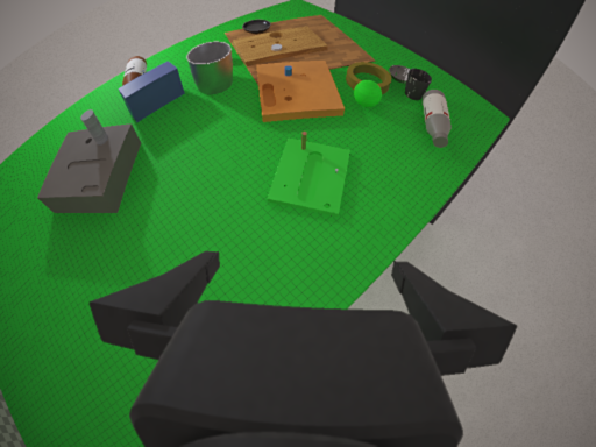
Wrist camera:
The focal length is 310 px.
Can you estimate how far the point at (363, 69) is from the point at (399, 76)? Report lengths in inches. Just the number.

4

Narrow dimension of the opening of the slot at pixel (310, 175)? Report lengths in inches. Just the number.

1

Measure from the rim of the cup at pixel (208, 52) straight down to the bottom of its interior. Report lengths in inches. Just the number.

3

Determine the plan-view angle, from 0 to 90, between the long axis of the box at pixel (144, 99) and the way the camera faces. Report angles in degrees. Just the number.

44

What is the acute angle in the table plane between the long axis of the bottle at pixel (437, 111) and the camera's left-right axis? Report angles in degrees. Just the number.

79

